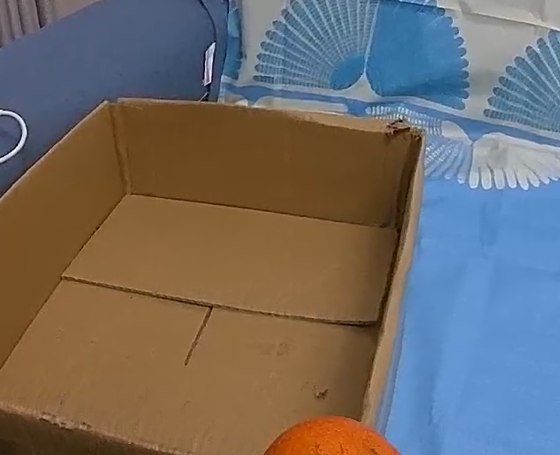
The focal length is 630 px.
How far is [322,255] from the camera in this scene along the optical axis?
531 millimetres

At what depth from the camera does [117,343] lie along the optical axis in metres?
0.46

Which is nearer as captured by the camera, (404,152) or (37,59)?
(404,152)

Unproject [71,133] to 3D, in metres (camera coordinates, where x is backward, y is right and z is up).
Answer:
(-0.510, -0.174, 0.082)

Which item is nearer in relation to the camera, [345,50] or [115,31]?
[115,31]

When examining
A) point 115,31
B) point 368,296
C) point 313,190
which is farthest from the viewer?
point 115,31

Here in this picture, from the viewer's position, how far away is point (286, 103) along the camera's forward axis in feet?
2.75

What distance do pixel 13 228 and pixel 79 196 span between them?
0.310 ft

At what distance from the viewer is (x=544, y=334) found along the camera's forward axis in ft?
1.59

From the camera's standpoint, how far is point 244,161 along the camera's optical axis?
0.56 metres

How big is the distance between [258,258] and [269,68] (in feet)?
1.22

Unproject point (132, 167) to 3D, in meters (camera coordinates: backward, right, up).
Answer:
(-0.599, -0.141, 0.059)

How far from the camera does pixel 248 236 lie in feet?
1.83

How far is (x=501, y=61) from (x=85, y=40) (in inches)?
18.76

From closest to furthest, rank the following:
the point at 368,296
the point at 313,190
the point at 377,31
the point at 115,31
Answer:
the point at 368,296
the point at 313,190
the point at 115,31
the point at 377,31

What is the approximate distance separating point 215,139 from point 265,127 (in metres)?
0.05

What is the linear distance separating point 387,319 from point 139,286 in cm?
25.2

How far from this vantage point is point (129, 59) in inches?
26.11

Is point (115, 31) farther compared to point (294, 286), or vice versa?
point (115, 31)

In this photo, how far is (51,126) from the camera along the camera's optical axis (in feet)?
1.78

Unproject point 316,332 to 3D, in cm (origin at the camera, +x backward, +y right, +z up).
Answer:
(-45.9, 2.6, -7.6)

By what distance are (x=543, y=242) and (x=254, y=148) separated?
28.7 cm

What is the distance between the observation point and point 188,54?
0.76m
